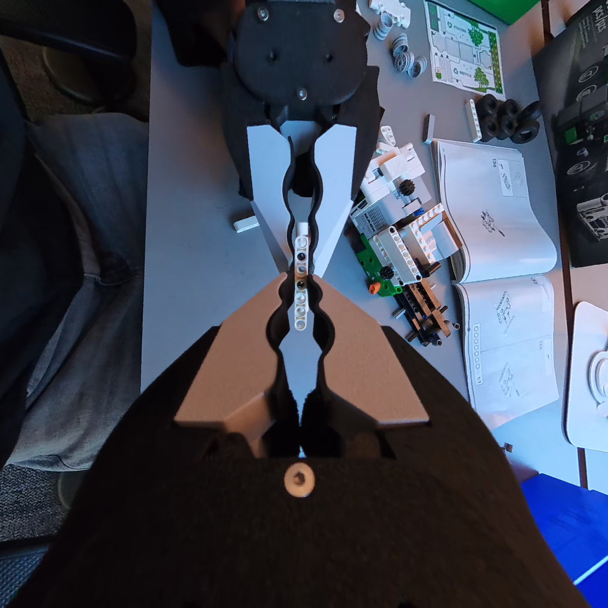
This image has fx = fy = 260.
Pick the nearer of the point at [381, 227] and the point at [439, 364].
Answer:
Pretty sure it's the point at [381, 227].
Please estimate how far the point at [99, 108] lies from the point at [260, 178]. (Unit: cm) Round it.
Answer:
Best guess: 110 cm.
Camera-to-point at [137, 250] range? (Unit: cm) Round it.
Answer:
34 cm.
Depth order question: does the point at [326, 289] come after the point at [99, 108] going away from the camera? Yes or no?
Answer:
no
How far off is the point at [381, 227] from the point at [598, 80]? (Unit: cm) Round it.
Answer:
They're about 44 cm apart.
